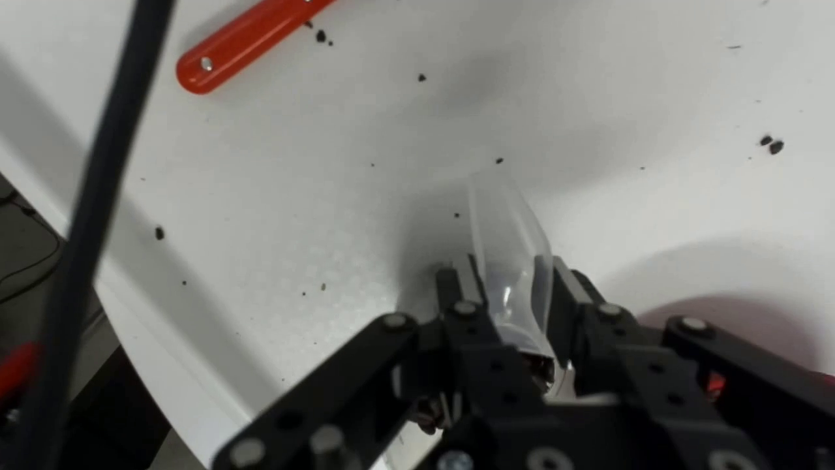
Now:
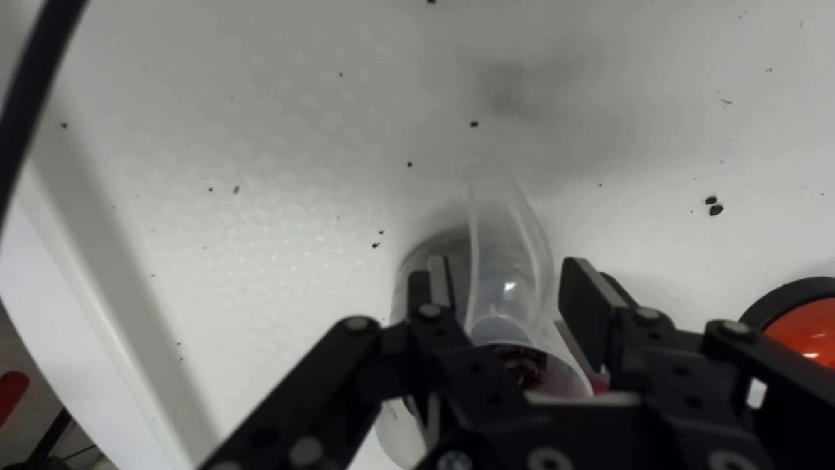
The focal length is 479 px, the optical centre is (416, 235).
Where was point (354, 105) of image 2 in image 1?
[390, 183]
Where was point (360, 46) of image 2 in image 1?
[376, 136]
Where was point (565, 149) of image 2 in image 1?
[590, 147]
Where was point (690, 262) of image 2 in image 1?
[771, 202]
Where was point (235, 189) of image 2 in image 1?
[321, 286]
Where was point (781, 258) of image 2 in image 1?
out of view
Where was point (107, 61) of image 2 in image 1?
[197, 223]
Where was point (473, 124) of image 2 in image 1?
[496, 158]
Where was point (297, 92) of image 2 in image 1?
[341, 191]
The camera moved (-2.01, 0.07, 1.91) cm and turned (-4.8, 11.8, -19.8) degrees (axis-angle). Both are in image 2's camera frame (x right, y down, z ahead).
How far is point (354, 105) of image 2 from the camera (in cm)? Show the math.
In image 1: (390, 183)
Lens distortion: small
Corrected for the turn = (390, 183) rotated by (4.8, -11.8, 19.8) degrees = (317, 117)
Disparity in x = 317 − 354 = -37 px
Pixels from centre = 317 − 416 = -99 px
Depth = (focal length × move right − pixels from centre × move ahead) / disparity = (479 × (-2.01) − (-99) × 1.91) / (-37) = (-962.79 − (-189.09)) / (-37) = -773.7 / (-37) = 20.9 cm
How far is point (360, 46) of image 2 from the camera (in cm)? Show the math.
In image 1: (376, 136)
Lens distortion: small
Corrected for the turn = (376, 136) rotated by (4.8, -11.8, 19.8) degrees = (319, 64)
Disparity in x = 319 − 360 = -41 px
Pixels from centre = 319 − 416 = -97 px
Depth = (focal length × move right − pixels from centre × move ahead) / disparity = (479 × (-2.01) − (-97) × 1.91) / (-41) = (-962.79 − (-185.27)) / (-41) = -777.52 / (-41) = 19.0 cm
